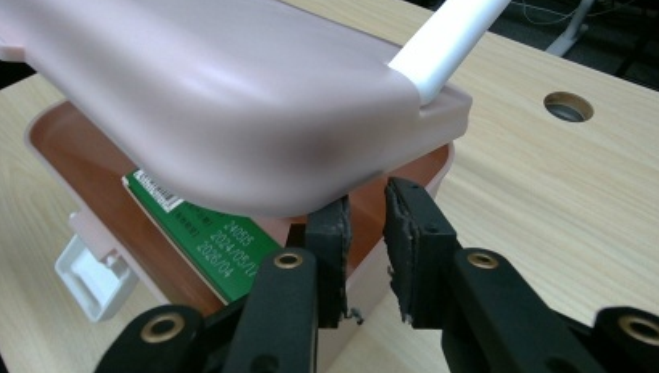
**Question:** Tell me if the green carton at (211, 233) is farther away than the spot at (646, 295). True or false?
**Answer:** false

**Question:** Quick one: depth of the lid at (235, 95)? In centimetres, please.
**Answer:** about 7.2 cm

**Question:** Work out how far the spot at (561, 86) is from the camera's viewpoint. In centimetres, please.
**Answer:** about 39.6 cm

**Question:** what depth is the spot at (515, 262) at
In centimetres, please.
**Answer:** about 27.5 cm

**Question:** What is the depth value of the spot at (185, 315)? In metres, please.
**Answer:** about 0.059 m

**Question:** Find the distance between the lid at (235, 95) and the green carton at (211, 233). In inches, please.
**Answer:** about 3.6 in

